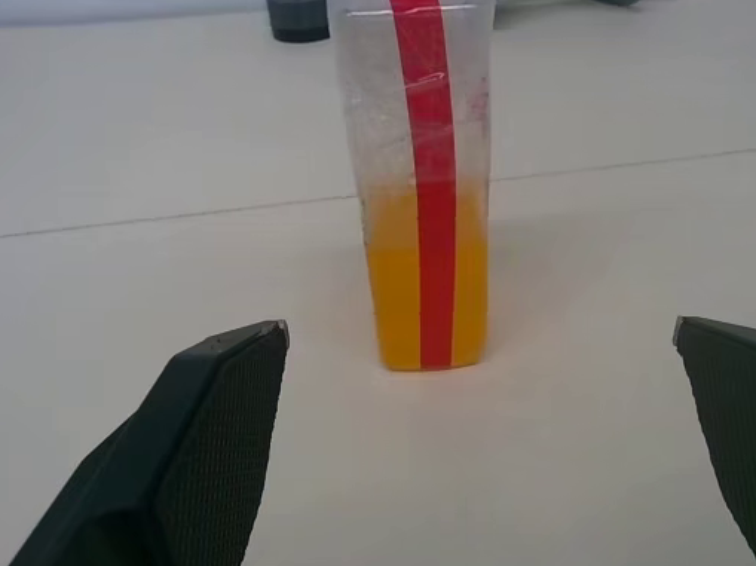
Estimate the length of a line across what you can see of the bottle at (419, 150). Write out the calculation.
Physical size: about 4.1 cm
Edges: (351, 150), (489, 150)
Size in the image = 489 - 351 = 138 px
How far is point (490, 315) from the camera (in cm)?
24.0
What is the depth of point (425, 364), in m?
0.218
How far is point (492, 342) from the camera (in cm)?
22.9
